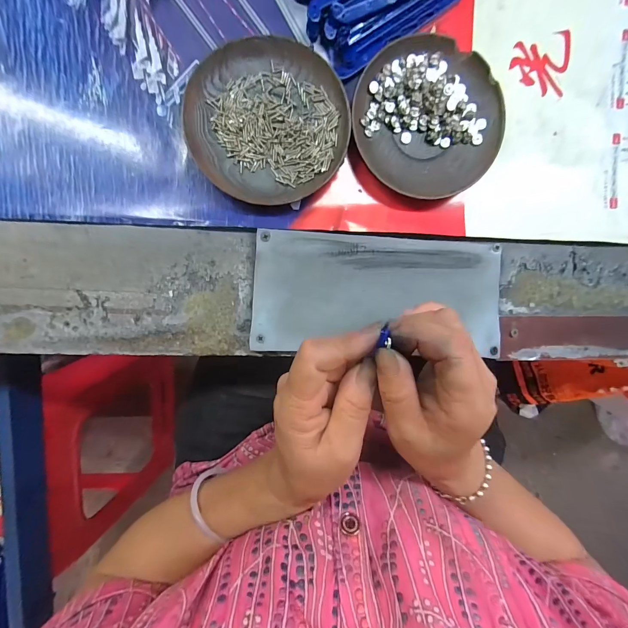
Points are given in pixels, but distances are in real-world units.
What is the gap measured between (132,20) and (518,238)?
33.9cm

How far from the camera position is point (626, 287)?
0.922 ft

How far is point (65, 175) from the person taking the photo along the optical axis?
240 mm

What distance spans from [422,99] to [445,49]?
0.04m

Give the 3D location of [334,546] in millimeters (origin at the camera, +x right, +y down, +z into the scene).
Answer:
(14, 159, 222)

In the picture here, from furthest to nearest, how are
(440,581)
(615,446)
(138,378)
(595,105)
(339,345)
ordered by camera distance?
(615,446), (138,378), (595,105), (440,581), (339,345)

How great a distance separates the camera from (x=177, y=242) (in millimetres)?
250

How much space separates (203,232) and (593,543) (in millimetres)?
1582

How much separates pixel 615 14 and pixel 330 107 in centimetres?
24.9

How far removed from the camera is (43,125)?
23.5 cm

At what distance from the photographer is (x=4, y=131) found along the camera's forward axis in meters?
0.23

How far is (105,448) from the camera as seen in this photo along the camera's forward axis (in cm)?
92.0

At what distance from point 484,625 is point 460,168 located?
0.29 m

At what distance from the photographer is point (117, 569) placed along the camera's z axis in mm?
256

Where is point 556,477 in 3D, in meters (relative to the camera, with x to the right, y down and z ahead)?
(0.784, 0.526, 1.047)

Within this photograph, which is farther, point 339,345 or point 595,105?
point 595,105

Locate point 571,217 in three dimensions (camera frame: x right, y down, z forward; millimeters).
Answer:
(214, -80, 270)

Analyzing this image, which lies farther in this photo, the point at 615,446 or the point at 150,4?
the point at 615,446

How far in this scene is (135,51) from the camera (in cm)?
23.9

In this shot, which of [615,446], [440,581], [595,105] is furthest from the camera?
[615,446]

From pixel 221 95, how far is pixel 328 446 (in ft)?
0.83

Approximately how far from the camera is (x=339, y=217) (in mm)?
253

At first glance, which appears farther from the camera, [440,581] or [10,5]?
[10,5]
